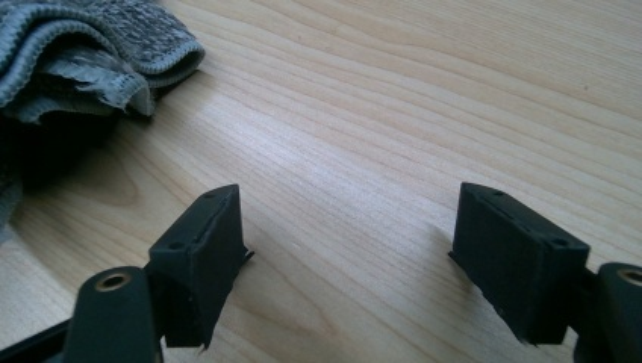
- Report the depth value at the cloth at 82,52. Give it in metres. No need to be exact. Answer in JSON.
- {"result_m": 0.12}
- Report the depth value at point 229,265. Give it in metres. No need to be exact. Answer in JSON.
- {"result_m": 0.08}
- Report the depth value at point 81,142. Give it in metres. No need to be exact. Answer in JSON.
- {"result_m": 0.14}
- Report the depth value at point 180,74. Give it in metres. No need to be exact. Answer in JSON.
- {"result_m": 0.15}
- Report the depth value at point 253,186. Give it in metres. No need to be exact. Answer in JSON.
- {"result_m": 0.13}
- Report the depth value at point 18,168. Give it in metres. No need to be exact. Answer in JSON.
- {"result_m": 0.13}
